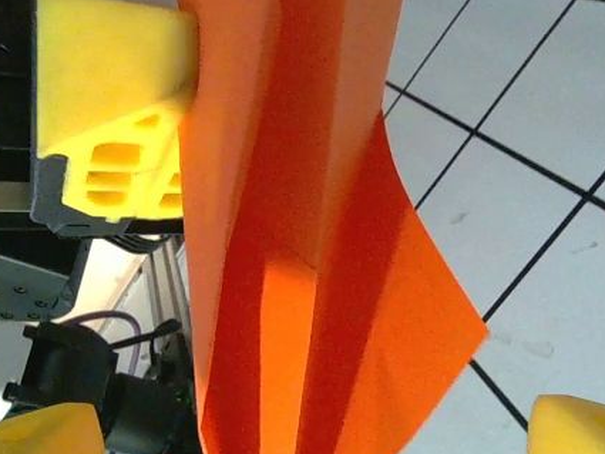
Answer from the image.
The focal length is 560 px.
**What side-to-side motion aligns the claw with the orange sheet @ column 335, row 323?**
0.4 cm to the right.

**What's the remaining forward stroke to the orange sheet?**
1.0 cm.

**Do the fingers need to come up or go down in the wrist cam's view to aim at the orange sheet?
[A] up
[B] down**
[A] up

